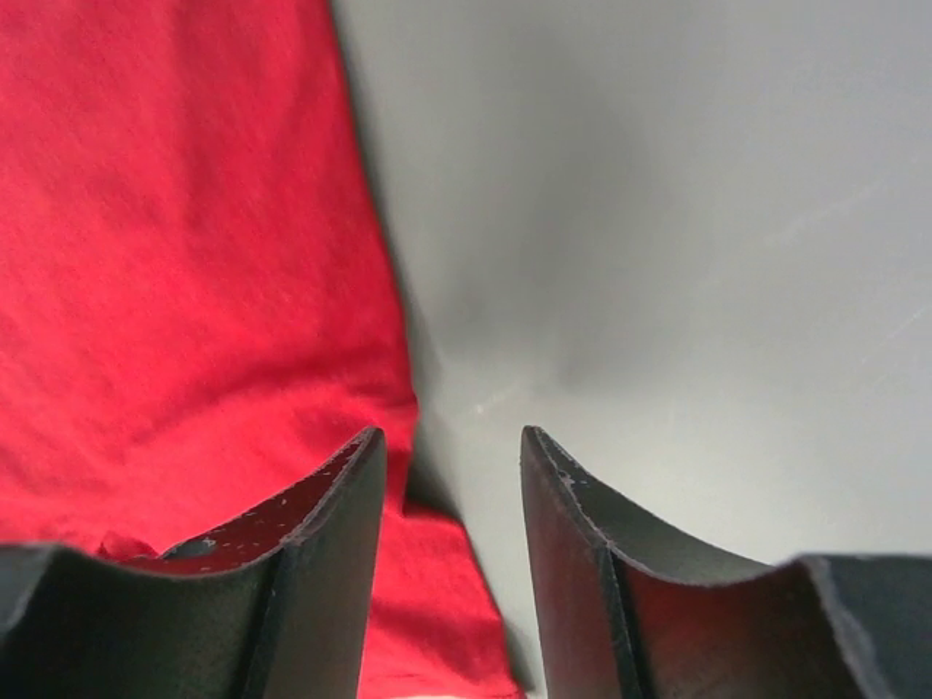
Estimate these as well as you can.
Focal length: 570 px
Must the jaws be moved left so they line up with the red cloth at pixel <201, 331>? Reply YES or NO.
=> YES.
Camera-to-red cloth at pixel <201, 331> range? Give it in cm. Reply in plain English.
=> Depth: 18.1cm.
